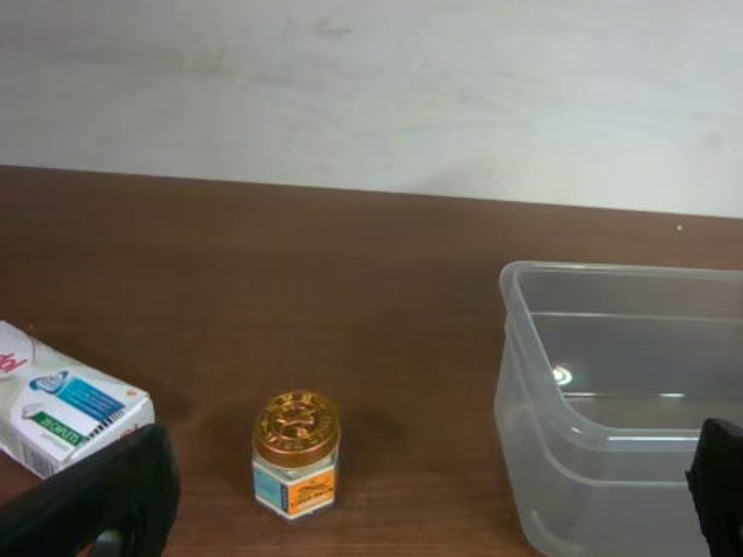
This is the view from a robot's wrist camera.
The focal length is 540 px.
(1) If the gripper was sweeping rightward in the camera view to line up with the gold lid and stopped now, which describes its error, overshot or stopped short?
Solution: overshot
(2) Turning the image 90 degrees clockwise, in which half would the box near (48, 409) land, top or bottom?
Solution: top
(3) If a hand at the photo's centre reaches for the box near (48, 409), does it go left or right?
Solution: left
(4) For someone standing behind the camera and looking the same way, is the container near (671, 345) to their right or left?
Solution: right
